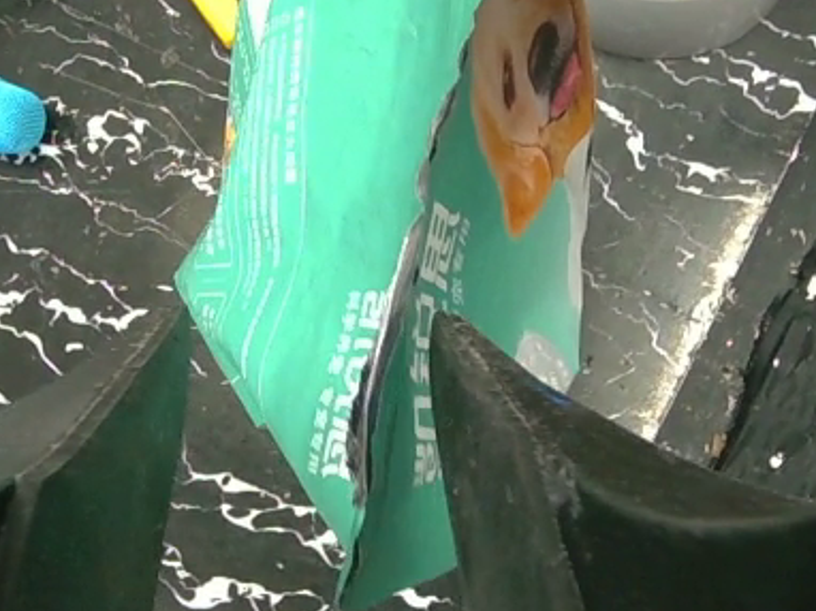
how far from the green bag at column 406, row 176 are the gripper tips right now 4.2 cm
